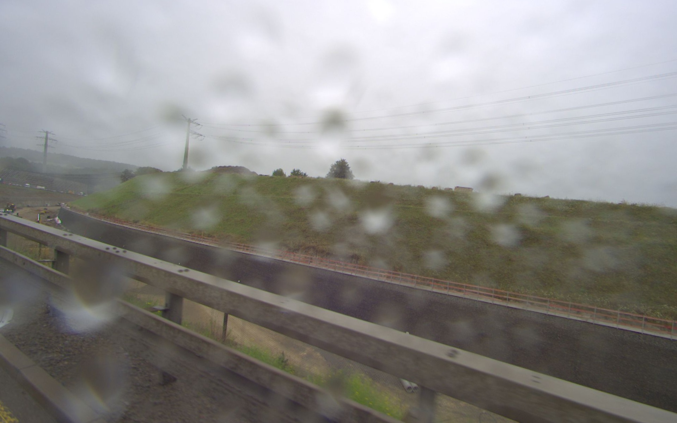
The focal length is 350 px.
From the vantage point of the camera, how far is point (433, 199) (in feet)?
204

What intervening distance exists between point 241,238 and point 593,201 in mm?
57310

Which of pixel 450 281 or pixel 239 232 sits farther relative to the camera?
pixel 239 232

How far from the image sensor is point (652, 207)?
4590 cm

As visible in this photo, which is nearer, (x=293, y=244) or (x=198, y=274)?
(x=293, y=244)

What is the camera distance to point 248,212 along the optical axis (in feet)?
250

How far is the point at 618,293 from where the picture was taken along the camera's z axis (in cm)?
3401

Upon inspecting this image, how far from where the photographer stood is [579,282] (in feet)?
119

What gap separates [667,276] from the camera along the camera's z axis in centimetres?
3436

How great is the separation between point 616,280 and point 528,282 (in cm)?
809

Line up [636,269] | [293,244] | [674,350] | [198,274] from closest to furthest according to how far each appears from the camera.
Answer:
[674,350] → [636,269] → [293,244] → [198,274]

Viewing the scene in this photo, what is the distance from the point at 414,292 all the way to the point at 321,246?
18.6 meters

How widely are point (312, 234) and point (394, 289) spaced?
21.5 meters

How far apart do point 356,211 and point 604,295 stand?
121 feet

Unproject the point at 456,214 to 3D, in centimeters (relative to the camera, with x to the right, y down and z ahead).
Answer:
(1771, -90, 5281)

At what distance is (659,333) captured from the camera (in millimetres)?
28357

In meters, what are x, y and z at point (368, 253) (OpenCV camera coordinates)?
(4.04, 4.56, 49.85)

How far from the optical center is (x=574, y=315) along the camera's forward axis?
1239 inches

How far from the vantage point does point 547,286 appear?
37.0m

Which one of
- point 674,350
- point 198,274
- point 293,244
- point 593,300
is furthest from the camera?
point 198,274

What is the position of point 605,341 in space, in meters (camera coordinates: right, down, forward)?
(23.02, 10.01, 30.19)

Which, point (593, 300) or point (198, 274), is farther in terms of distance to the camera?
point (198, 274)

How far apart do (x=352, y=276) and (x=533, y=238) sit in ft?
76.3
